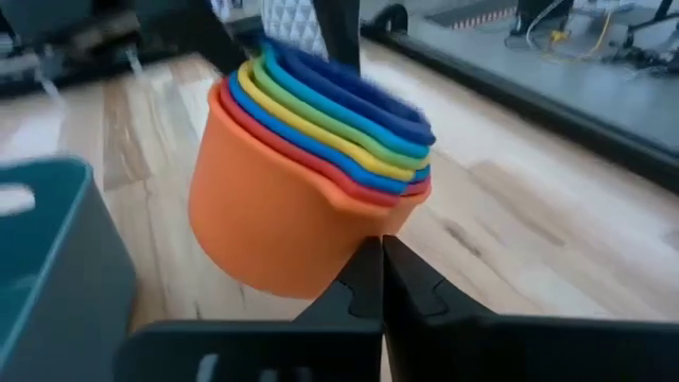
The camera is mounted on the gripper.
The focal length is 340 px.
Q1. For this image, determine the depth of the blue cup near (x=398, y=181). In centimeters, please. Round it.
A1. 11 cm.

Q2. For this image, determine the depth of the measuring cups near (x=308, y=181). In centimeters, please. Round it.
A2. 10 cm.

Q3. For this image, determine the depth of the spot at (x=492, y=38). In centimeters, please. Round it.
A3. 246 cm.

